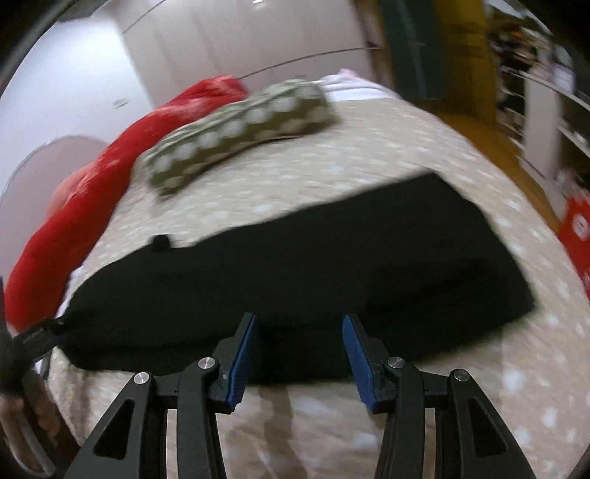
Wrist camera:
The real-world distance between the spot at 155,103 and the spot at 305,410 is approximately 273 cm.
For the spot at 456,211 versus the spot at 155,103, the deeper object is the spot at 155,103.
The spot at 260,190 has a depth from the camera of 28 cm.
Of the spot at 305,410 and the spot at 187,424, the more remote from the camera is the spot at 305,410.
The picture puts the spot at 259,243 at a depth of 18 cm.
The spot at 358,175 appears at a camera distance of 22 cm.
